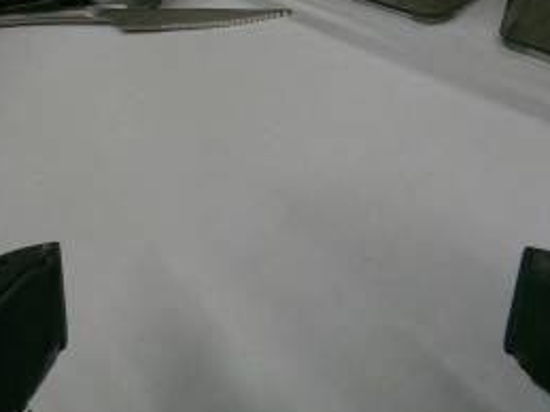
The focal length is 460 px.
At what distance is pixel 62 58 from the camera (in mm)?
253

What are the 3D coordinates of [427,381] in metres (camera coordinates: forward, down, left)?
(0.113, 0.042, -0.037)

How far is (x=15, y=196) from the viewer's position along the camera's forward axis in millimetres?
182

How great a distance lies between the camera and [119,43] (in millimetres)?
252

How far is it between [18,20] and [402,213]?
28.0cm

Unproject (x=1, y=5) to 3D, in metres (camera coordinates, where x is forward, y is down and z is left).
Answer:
(0.309, -0.139, 0.190)

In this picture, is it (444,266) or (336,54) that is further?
(336,54)

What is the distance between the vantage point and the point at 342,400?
113 mm

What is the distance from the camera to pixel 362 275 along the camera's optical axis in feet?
0.443

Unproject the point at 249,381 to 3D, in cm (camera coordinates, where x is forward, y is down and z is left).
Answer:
(11.9, 4.6, 0.7)

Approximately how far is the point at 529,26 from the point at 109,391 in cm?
19.4

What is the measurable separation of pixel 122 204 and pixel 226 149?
0.045 m

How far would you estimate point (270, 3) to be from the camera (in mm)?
252

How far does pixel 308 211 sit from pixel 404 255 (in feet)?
0.111

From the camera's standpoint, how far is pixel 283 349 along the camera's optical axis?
0.405ft

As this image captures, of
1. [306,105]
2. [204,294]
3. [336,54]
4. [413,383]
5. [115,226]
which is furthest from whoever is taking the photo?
[336,54]

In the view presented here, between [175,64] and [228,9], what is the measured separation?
1.96 inches

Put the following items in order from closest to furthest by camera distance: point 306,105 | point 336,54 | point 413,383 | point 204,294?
point 413,383 → point 204,294 → point 306,105 → point 336,54

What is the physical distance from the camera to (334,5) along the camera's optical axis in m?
0.239

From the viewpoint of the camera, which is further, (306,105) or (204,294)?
(306,105)

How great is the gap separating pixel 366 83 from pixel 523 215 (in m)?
0.082

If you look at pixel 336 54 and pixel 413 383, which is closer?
pixel 413 383

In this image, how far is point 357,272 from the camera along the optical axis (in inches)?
5.34
